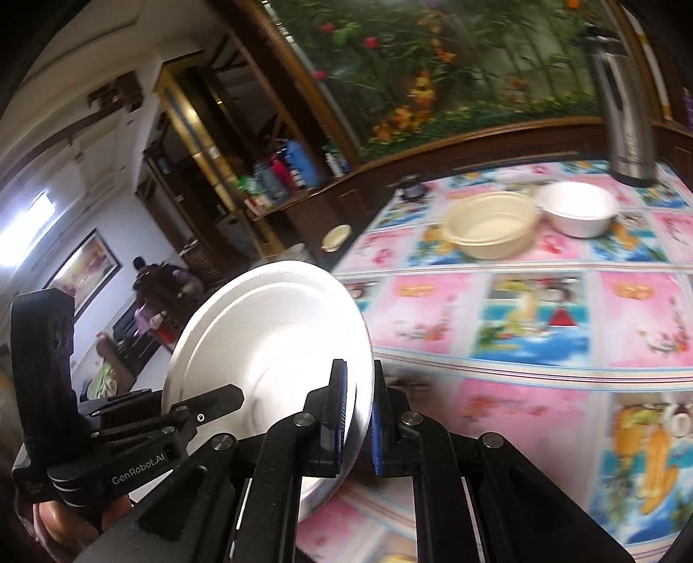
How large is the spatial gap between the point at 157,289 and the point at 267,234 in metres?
1.56

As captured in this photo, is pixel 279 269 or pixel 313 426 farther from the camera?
pixel 279 269

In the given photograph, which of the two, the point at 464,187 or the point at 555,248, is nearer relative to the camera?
the point at 555,248

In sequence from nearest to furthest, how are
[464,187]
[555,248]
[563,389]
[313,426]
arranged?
[313,426] < [563,389] < [555,248] < [464,187]

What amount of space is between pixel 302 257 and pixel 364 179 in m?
0.79

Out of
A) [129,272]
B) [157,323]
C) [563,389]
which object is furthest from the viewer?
[129,272]

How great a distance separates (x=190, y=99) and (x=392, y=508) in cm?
262.7

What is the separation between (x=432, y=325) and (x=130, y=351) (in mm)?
4563

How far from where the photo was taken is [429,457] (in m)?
0.06

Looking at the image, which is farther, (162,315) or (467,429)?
(162,315)

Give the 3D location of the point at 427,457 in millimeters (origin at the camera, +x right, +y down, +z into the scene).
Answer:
(20, 43, 61)

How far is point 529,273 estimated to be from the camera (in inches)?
10.68

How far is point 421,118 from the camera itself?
1.10m

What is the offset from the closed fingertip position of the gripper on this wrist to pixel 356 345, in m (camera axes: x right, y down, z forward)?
(0.000, -0.016, -0.015)

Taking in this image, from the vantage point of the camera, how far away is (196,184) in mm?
3350

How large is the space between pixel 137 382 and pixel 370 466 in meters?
4.40

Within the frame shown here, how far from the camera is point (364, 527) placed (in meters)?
0.16

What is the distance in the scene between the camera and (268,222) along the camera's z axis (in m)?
2.13

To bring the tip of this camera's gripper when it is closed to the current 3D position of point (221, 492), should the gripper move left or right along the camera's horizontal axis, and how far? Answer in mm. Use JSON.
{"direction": "left", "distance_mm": 35}

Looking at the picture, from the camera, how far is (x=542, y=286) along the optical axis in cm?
24.8

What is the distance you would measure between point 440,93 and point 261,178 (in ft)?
4.40

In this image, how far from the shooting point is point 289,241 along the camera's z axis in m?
2.29

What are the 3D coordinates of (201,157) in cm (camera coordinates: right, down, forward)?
(-137.7, -127.4, 188.0)

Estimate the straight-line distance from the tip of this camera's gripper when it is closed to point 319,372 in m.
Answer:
0.04

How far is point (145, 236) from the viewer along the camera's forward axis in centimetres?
350.1

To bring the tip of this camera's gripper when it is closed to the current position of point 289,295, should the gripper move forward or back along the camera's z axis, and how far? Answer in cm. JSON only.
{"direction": "forward", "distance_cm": 4.0}

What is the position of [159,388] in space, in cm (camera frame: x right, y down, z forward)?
(-226.5, 105.6, 237.3)
